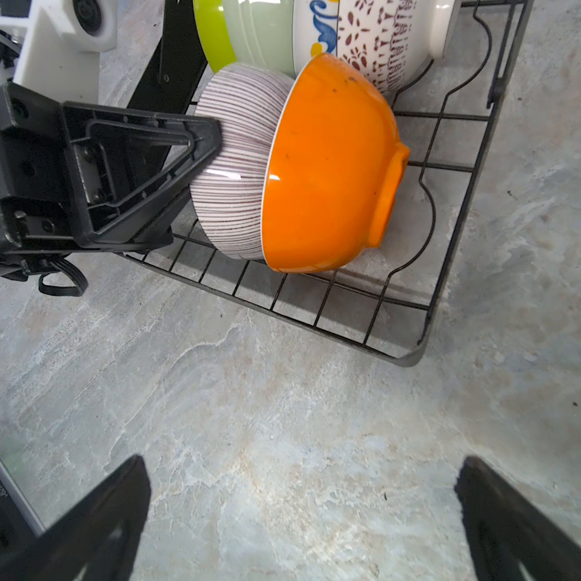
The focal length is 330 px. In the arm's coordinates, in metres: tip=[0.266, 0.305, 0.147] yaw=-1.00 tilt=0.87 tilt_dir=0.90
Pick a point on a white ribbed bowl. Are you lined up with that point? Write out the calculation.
White ribbed bowl: pixel (236, 163)
Where the gripper would land, going straight down: (383, 442)
Gap right in the image: about -0.049 m
Gap up in the image: about 0.130 m
Image right, in the arm's axes = (cos(yaw), sin(yaw)) = (cos(-1.00), sin(-1.00)) = (0.540, -0.841)
Image up, in the arm's axes = (-sin(yaw), cos(yaw)) = (0.841, 0.540)
Move = gap right * image right + gap up * image up = -0.049 * (0.540, -0.841) + 0.130 * (0.841, 0.540) = (0.083, 0.111) m
New position = tip + move = (0.266, 0.305) + (0.083, 0.111) = (0.349, 0.416) m
Distance to move = sqrt(0.083^2 + 0.111^2) = 0.139 m
Lined up (within 0.02 m)? 0.139 >= 0.02, so no
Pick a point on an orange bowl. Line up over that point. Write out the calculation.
Orange bowl: pixel (331, 163)
Where the gripper would land, going straight down: (383, 442)
Gap right in the image: about -0.002 m
Gap up in the image: about 0.127 m
Image right, in the arm's axes = (cos(yaw), sin(yaw)) = (cos(-1.00), sin(-1.00)) = (0.540, -0.841)
Image up, in the arm's axes = (-sin(yaw), cos(yaw)) = (0.841, 0.540)
Move = gap right * image right + gap up * image up = -0.002 * (0.540, -0.841) + 0.127 * (0.841, 0.540) = (0.106, 0.070) m
New position = tip + move = (0.266, 0.305) + (0.106, 0.070) = (0.372, 0.375) m
Distance to move = sqrt(0.106^2 + 0.070^2) = 0.127 m
Lined up before moving (within 0.02 m)? 0.127 >= 0.02, so no
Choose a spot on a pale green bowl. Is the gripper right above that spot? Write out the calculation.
Pale green bowl: pixel (260, 31)
Where the gripper would land, going straight down: (383, 442)
Gap right in the image: about -0.049 m
Gap up in the image: about 0.243 m
Image right, in the arm's axes = (cos(yaw), sin(yaw)) = (cos(-1.00), sin(-1.00)) = (0.540, -0.841)
Image up, in the arm's axes = (-sin(yaw), cos(yaw)) = (0.841, 0.540)
Move = gap right * image right + gap up * image up = -0.049 * (0.540, -0.841) + 0.243 * (0.841, 0.540) = (0.178, 0.172) m
New position = tip + move = (0.266, 0.305) + (0.178, 0.172) = (0.444, 0.477) m
Distance to move = sqrt(0.178^2 + 0.172^2) = 0.248 m
Lined up (within 0.02 m)? 0.248 >= 0.02, so no
